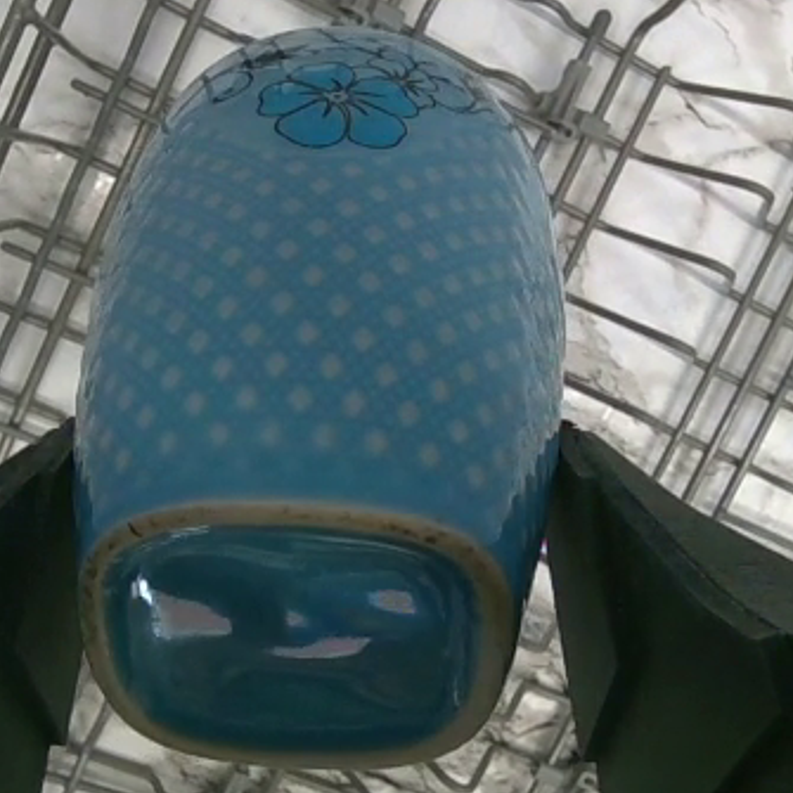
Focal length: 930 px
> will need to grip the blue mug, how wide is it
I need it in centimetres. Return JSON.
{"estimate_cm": 6.4}
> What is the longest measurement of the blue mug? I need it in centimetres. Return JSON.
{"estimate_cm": 11.4}
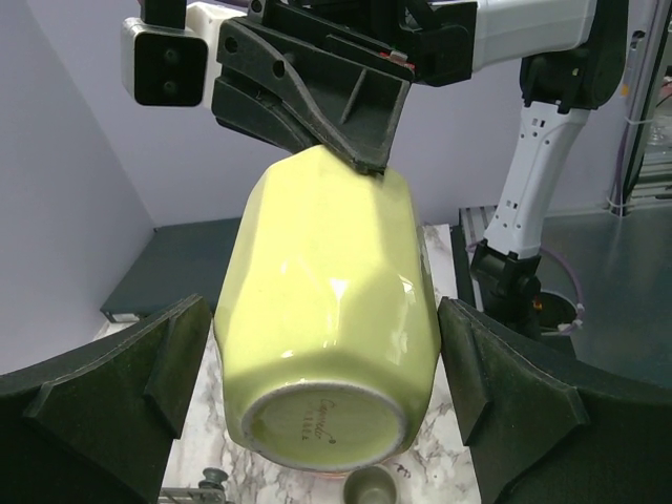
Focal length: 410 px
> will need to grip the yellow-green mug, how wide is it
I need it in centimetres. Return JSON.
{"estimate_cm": 6.9}
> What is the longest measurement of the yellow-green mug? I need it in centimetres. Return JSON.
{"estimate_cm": 12.2}
